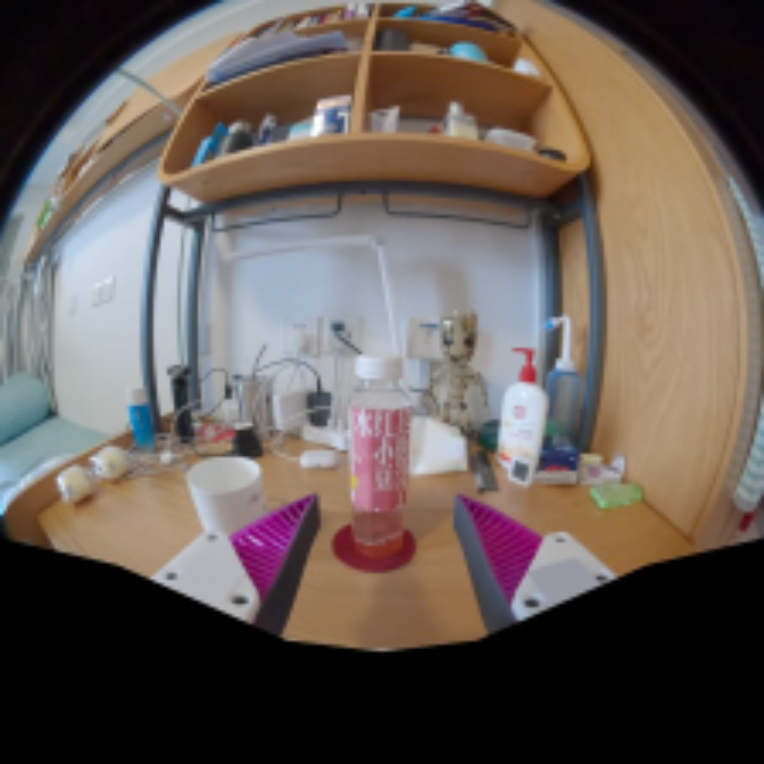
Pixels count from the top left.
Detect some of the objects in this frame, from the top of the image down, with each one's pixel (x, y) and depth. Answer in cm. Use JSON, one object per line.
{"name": "groot figurine", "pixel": [458, 332], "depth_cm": 47.3}
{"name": "blue pump bottle", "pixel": [561, 383], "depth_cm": 54.6}
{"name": "white power adapter", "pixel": [288, 407], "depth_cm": 53.1}
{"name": "white pump bottle", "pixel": [523, 407], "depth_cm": 41.2}
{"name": "pink labeled bottle", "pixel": [380, 410], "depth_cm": 22.6}
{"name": "blue spray can", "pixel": [141, 424], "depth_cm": 38.6}
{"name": "white tissue pack", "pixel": [434, 448], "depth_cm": 43.5}
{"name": "white mug", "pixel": [213, 468], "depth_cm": 26.0}
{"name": "green plastic packet", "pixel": [608, 496], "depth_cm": 29.4}
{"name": "red round coaster", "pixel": [346, 550], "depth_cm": 26.4}

